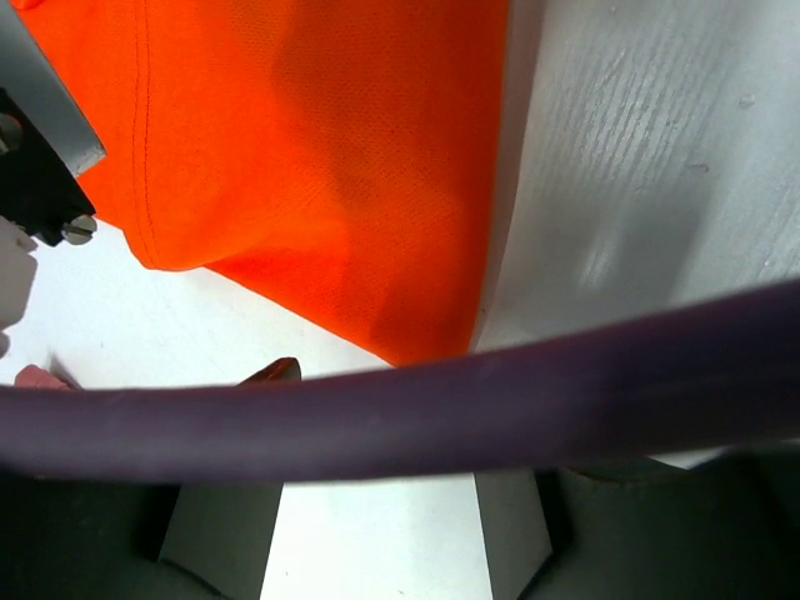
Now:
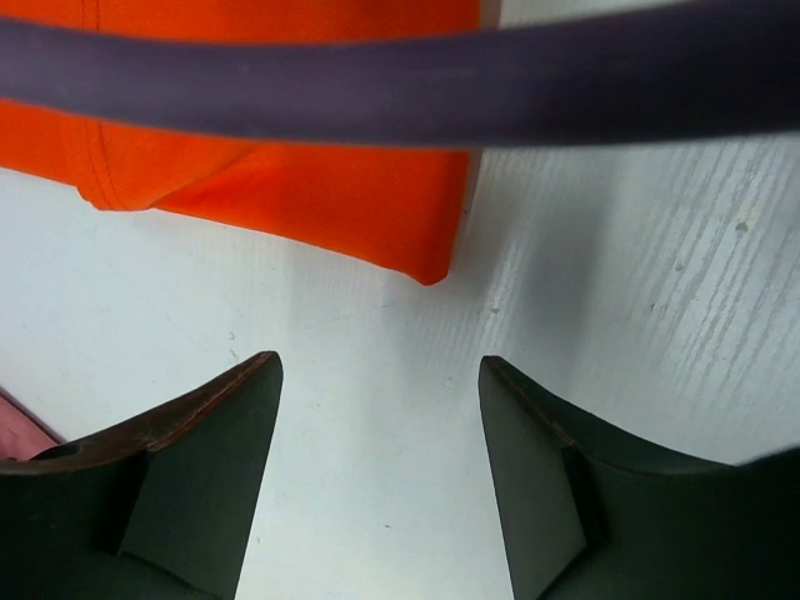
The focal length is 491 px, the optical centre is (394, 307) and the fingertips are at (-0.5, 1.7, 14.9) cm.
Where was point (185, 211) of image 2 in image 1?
[224, 274]
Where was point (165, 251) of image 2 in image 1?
[212, 303]
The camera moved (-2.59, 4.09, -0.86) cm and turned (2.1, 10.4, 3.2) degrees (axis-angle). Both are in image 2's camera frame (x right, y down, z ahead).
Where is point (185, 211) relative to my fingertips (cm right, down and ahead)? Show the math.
Same point in image 1: (224, 274)
Lens distortion: small
With the camera's turn undone = (224, 274) rotated by (-2.1, -10.4, -3.2) degrees = (115, 303)
Parallax in y = 303 - 211 = 92 px
Pixels from centre = 303 - 307 = -4 px
Depth = (focal length × move down - pixels from centre × move ahead) / parallax = (491 × 4.09 - (-4) × (-0.86)) / 92 = (2008.19 - 3.44) / 92 = 2004.75 / 92 = 21.8 cm
Right of the camera = (x - centre x) × depth / focal length = (185 - 394) × 21.8 / 491 = -9.3 cm
Down from the camera = (y - centre y) × depth / focal length = (211 - 307) × 21.8 / 491 = -4.3 cm
Offset = (right, down, depth) - fingertips = (-9.3, -4.3, 21.8) - (-0.5, 1.7, 14.9) = (-8.8, -6.0, 6.9) cm
Is that point where the fingertips would close? no
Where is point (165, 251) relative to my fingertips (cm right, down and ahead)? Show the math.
Same point in image 1: (212, 303)
Lens distortion: small
With the camera's turn undone = (212, 303) rotated by (-2.1, -10.4, -3.2) degrees = (102, 335)
Parallax in y = 335 - 251 = 84 px
Pixels from centre = 335 - 307 = 28 px
Depth = (focal length × move down - pixels from centre × move ahead) / parallax = (491 × 4.09 - 28 × (-0.86)) / 84 = (2008.19 - (-24.08)) / 84 = 2032.27 / 84 = 24.2 cm
Right of the camera = (x - centre x) × depth / focal length = (165 - 394) × 24.2 / 491 = -11.3 cm
Down from the camera = (y - centre y) × depth / focal length = (251 - 307) × 24.2 / 491 = -2.8 cm
Offset = (right, down, depth) - fingertips = (-11.3, -2.8, 24.2) - (-0.5, 1.7, 14.9) = (-10.8, -4.5, 9.3) cm
Is that point where the fingertips would close? no
